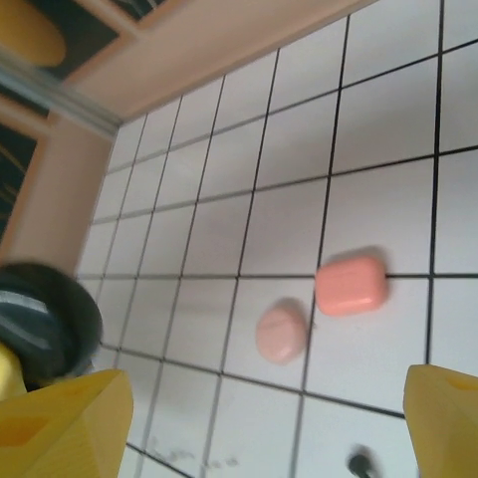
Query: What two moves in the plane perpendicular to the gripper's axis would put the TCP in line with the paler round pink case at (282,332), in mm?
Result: 18 millimetres to the right and 147 millimetres down.
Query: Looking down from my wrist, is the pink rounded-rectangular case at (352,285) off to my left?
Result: No.
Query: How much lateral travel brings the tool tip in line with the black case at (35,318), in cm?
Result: 7.8 centimetres to the left.
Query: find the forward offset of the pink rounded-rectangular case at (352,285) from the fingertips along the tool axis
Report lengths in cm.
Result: 19.2 centimetres.
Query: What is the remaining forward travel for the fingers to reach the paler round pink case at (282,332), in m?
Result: 0.201 metres.
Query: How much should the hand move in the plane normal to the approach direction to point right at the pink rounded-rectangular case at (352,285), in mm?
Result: 70 millimetres to the right and 94 millimetres down.
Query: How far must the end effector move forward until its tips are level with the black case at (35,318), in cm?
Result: 3.8 centimetres.
